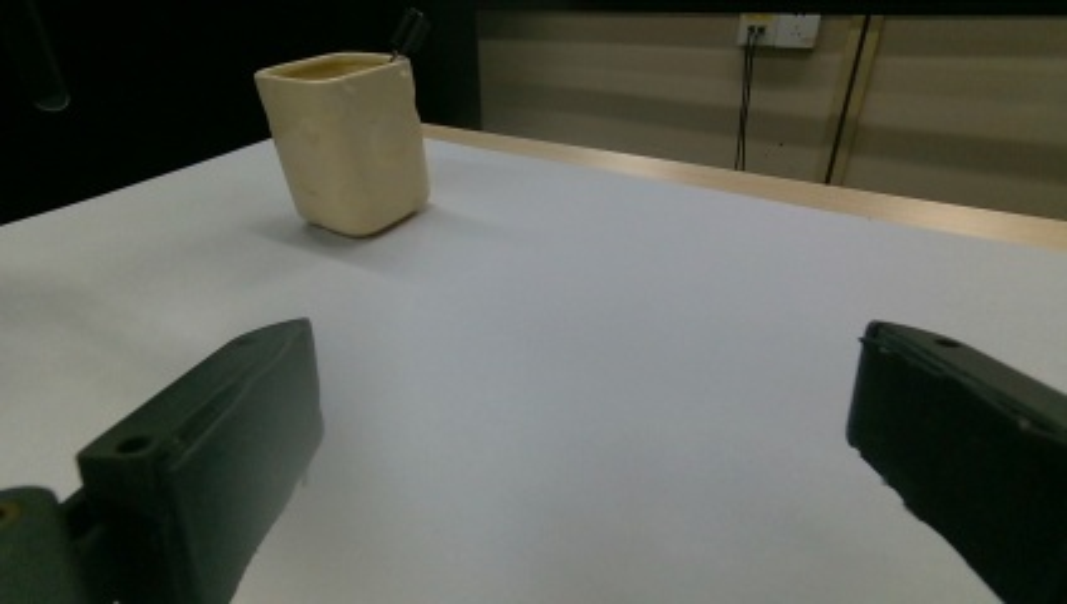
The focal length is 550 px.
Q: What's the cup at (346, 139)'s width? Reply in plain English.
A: My estimate is 9.6 cm.
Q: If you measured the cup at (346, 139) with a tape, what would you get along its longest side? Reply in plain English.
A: I'd put the cup at (346, 139) at 13.7 cm.
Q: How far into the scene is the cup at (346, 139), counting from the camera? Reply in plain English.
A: About 34.4 cm from the camera.
